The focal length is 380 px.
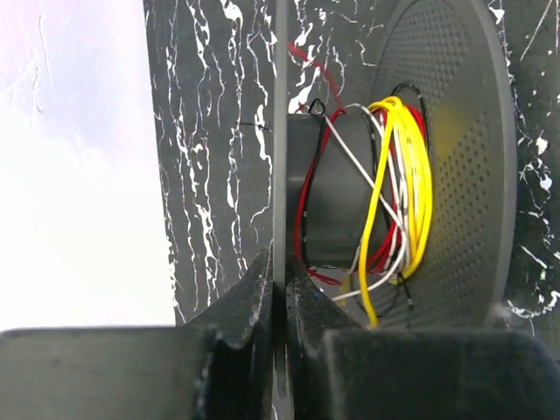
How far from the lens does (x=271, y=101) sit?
1.178 feet

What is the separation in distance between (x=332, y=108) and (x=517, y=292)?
190mm

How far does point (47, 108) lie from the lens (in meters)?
0.456

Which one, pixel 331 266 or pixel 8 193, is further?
pixel 8 193

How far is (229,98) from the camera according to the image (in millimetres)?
401

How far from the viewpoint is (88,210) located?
19.32 inches

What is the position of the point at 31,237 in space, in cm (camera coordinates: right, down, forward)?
(-29.2, 3.2, 44.6)

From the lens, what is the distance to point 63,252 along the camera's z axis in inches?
18.51

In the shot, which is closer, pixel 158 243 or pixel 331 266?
pixel 331 266

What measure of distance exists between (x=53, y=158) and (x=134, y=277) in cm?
18.7

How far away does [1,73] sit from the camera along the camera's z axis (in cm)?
42.3

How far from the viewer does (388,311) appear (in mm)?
172

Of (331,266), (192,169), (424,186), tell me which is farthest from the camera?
(192,169)

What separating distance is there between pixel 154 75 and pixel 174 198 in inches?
6.48

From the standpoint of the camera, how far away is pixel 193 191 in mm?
466

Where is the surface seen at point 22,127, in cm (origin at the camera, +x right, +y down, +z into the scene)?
(-29.7, -9.5, 43.8)

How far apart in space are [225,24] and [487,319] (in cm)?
38.0

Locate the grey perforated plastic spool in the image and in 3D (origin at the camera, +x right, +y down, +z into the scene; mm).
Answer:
[329,175], at (22, -15, 169)
